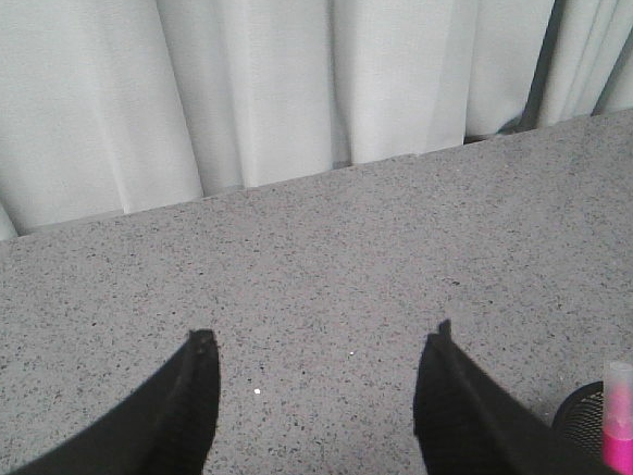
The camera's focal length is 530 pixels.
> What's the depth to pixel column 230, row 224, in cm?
Around 47.1cm.
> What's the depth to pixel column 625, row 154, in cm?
Around 56.4cm.
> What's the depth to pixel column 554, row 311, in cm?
Around 42.2cm.
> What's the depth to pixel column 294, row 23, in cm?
Around 40.6cm.
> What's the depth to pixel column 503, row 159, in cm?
Around 55.3cm.
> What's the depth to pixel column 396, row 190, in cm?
Around 51.2cm.
